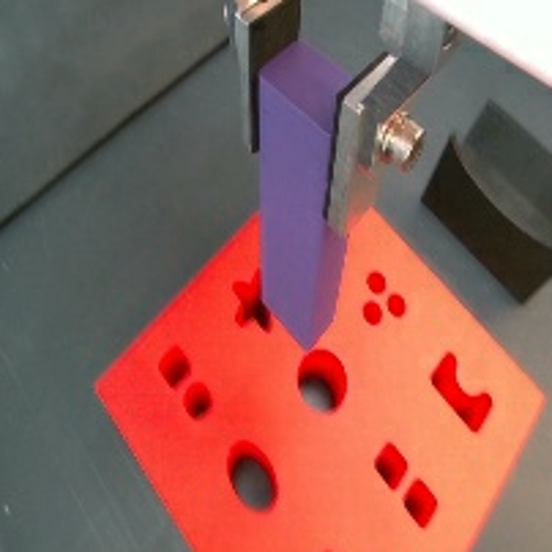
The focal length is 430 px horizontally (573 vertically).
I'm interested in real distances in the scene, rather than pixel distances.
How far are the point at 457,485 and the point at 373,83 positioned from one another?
0.794 ft

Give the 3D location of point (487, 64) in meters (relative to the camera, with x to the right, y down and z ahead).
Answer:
(0.247, -0.186, 0.487)

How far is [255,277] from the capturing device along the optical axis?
332mm

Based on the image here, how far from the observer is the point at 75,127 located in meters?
0.400

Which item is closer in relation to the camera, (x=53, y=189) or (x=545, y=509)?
(x=545, y=509)

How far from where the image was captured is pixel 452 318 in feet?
1.065

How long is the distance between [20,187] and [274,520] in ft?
1.016

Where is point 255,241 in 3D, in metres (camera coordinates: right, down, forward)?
(-0.016, -0.020, 0.337)

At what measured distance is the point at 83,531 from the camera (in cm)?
31.0

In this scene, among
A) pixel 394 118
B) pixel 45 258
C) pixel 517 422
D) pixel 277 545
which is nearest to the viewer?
pixel 394 118

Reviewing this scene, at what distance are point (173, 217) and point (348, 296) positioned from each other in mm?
175

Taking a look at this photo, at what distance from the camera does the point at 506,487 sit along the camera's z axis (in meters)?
0.333

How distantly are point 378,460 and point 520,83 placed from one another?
37.5cm

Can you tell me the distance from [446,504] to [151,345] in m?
0.214

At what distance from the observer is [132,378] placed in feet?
0.976

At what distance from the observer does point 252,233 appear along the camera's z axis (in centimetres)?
34.0

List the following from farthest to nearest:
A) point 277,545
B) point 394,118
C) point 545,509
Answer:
point 545,509
point 277,545
point 394,118

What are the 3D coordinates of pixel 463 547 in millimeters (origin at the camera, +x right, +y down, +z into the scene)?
(119, 129, 273)

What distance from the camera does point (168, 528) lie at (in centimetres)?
31.3

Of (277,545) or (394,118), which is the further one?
(277,545)

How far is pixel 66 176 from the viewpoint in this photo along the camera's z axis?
0.408 m

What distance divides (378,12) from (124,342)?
405mm

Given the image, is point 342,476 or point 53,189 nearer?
point 342,476
